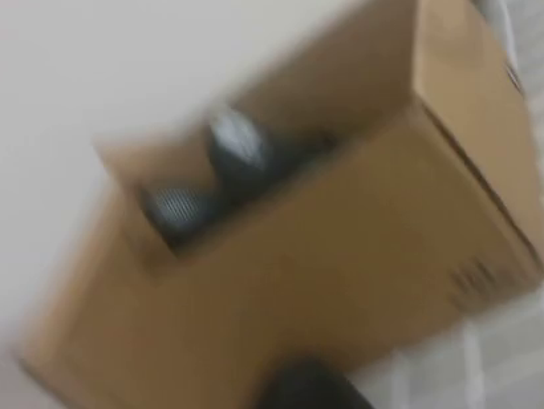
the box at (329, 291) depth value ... 441 mm
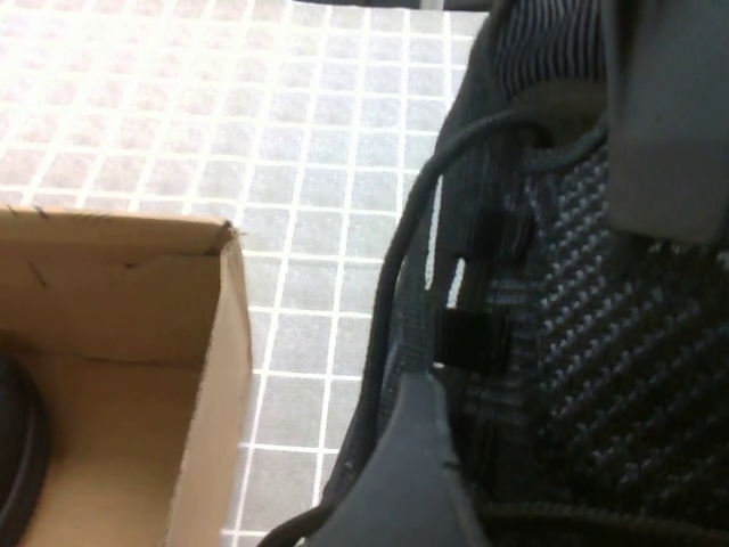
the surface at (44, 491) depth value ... 358 mm
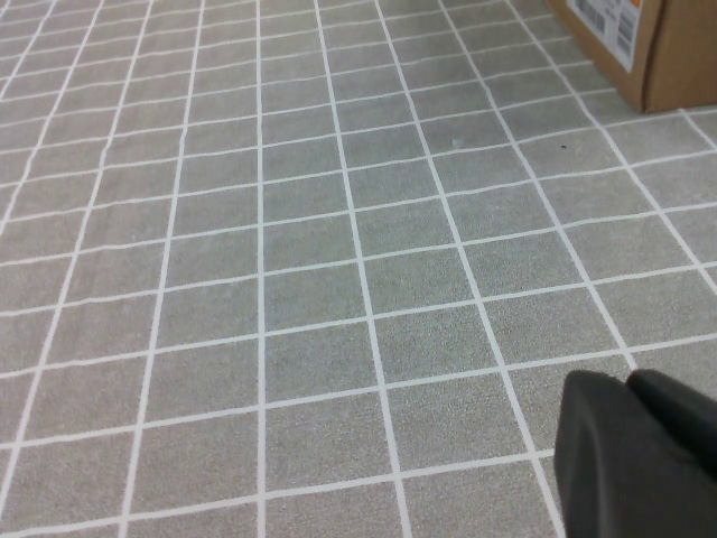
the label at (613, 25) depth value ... 392 mm
